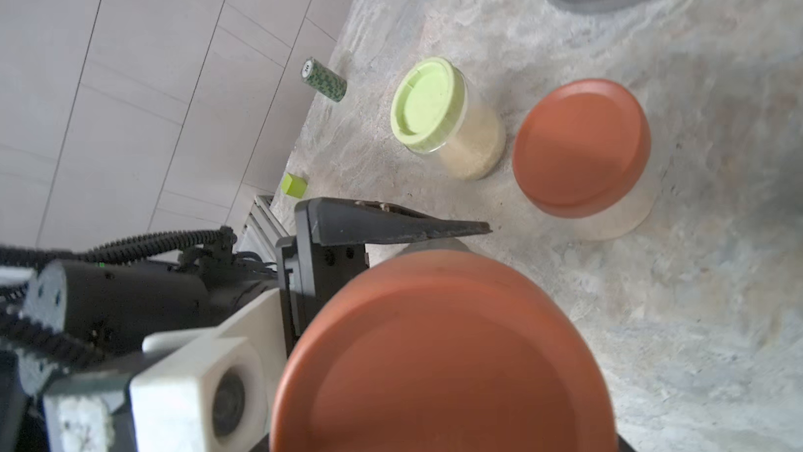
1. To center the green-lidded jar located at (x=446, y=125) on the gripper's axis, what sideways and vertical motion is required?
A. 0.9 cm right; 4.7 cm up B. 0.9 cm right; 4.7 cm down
A
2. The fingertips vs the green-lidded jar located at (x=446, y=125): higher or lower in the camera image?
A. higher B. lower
B
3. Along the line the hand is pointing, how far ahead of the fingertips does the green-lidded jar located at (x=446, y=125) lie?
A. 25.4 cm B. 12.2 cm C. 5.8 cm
A
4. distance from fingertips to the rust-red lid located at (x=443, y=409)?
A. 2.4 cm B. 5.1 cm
A
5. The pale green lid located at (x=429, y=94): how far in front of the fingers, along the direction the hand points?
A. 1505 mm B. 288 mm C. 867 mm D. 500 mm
B
